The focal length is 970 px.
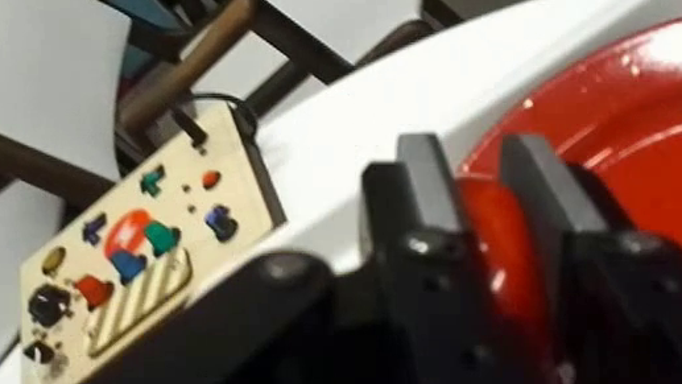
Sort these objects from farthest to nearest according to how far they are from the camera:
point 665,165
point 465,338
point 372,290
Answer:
point 665,165, point 372,290, point 465,338

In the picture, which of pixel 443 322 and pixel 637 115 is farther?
pixel 637 115

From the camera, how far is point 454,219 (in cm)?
13.9

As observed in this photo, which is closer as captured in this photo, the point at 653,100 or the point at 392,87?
the point at 653,100

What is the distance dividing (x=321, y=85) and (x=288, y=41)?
0.395ft

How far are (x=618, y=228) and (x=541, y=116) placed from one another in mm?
349

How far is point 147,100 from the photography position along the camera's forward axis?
3.898ft

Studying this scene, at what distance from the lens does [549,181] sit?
0.15m

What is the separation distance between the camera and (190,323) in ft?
0.36

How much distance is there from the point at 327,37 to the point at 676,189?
96.8cm

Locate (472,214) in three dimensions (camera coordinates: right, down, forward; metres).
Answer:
(0.020, 0.003, 0.152)

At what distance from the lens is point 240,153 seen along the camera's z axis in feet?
2.08

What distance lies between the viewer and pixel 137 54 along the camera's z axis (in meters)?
1.86

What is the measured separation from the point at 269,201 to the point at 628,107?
234mm

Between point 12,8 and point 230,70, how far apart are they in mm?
378

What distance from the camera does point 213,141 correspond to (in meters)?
0.66

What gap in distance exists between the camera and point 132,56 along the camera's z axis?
1856 millimetres

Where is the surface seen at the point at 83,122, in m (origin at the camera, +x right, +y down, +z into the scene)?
(-0.375, -0.102, 1.390)

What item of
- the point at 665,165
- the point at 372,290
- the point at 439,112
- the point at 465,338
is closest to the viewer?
the point at 465,338

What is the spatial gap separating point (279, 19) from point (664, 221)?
759 millimetres

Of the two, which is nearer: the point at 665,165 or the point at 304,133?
the point at 665,165

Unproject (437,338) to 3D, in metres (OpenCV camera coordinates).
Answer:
(0.010, 0.015, 0.105)

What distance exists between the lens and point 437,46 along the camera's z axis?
617 mm
